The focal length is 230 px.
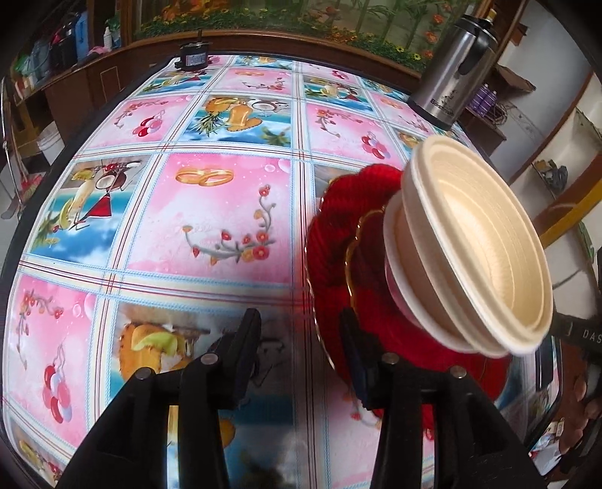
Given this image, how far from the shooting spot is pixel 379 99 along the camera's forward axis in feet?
1.255

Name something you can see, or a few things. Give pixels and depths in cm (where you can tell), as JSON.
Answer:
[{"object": "picture-tile tablecloth", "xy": [211, 210], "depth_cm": 17.4}, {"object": "steel thermos", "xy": [455, 67]}]

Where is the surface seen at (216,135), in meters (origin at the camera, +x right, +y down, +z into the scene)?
(-0.092, -0.131, 0.220)

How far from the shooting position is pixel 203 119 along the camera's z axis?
0.233 metres

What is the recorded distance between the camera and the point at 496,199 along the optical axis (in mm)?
139

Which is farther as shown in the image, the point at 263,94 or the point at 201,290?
the point at 263,94

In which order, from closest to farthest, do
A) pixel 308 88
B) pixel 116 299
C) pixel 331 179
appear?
pixel 116 299 < pixel 331 179 < pixel 308 88

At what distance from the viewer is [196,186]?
0.598 feet

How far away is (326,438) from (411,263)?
12.0 centimetres

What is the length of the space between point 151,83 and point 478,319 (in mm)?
532

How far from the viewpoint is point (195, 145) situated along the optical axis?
0.206 meters

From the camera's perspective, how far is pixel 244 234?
171 millimetres

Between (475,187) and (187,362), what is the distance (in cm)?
24.5

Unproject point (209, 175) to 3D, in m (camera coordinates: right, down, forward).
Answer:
(-0.084, -0.072, 0.191)

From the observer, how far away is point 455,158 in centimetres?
13.0

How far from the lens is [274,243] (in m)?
0.172

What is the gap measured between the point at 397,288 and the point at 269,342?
0.084m

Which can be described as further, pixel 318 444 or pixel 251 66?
pixel 251 66
